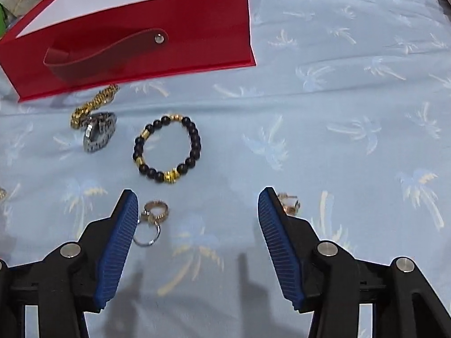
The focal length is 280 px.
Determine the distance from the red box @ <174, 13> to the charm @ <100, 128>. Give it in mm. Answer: About 133 mm apart.
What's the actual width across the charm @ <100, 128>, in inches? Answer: 1.1 in wide.
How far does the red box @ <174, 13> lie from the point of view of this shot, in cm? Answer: It's roughly 25.8 cm from the lens.
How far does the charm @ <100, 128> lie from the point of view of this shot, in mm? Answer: Close to 250 mm.
